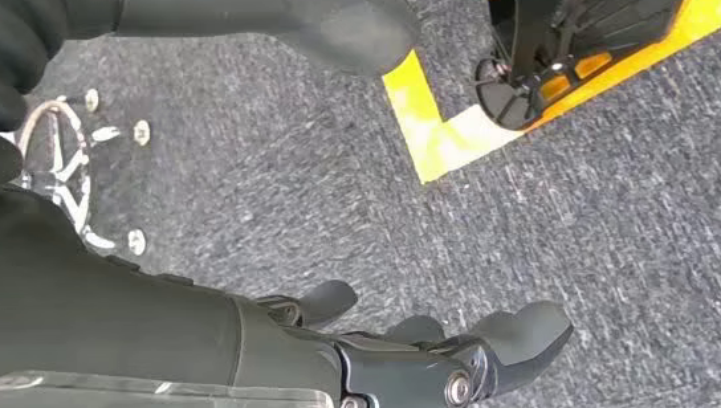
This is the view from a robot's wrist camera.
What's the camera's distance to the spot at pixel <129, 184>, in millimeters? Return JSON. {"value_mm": 1294}
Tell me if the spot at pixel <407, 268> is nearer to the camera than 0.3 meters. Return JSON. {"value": false}
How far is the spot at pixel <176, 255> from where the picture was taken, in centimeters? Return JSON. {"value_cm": 117.5}
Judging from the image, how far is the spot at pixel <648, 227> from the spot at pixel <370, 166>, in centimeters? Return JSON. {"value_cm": 40.0}
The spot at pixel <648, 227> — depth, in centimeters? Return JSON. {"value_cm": 59.3}
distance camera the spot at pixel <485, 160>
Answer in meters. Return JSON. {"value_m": 0.723}
